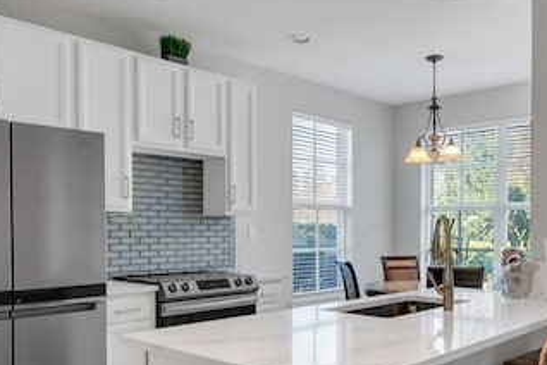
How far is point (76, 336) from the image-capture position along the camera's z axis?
10.3 ft

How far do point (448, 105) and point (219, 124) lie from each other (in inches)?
115

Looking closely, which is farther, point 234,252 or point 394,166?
point 394,166

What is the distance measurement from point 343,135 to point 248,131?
5.95ft

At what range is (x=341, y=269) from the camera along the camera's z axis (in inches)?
187

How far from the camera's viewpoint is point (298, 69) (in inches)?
208

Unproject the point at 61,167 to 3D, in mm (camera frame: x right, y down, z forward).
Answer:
(-1117, -62, 3168)

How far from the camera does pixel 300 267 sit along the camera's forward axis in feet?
18.0

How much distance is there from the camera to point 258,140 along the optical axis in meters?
5.14

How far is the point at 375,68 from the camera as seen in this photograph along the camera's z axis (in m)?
5.14

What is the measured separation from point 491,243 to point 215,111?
324 cm

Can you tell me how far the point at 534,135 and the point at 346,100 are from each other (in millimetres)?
3360

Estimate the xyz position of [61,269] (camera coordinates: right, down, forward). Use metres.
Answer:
(-1.12, 0.48, 3.11)

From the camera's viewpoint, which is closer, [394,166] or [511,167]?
[511,167]

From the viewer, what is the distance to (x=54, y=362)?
304 centimetres

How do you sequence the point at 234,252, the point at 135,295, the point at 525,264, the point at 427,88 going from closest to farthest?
the point at 525,264 → the point at 135,295 → the point at 234,252 → the point at 427,88

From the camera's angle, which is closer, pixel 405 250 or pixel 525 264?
pixel 525 264

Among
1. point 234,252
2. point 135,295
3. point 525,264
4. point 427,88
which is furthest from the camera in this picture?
point 427,88

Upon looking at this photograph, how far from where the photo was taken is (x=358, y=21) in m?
4.04

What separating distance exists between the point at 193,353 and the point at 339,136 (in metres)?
4.69

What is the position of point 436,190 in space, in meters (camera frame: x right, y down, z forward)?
(1.90, 0.09, 6.22)

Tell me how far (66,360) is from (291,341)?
185 cm

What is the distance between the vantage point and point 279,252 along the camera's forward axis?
521cm
